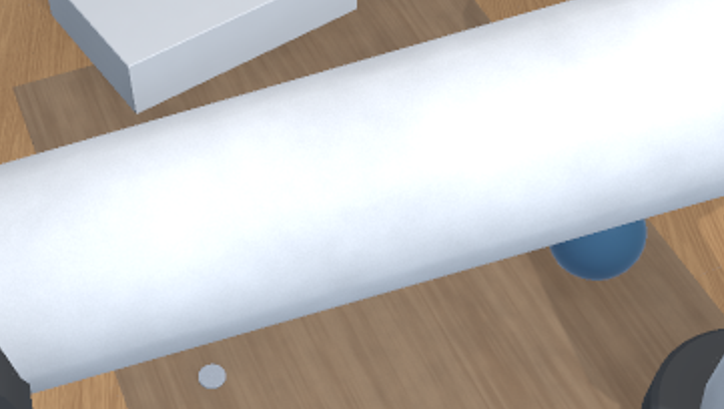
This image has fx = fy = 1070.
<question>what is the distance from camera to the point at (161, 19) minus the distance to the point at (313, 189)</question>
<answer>52.2cm more distance.</answer>
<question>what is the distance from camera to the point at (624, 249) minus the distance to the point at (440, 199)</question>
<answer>38.6cm more distance.</answer>
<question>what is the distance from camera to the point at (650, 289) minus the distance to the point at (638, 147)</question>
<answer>42.0cm more distance.</answer>
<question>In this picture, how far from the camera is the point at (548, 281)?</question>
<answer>78.4cm or so.</answer>
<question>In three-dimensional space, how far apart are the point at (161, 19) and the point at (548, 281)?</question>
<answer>Straight line: 37.4cm.</answer>
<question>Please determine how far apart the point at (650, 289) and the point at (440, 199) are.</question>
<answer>roughly 46.8cm</answer>
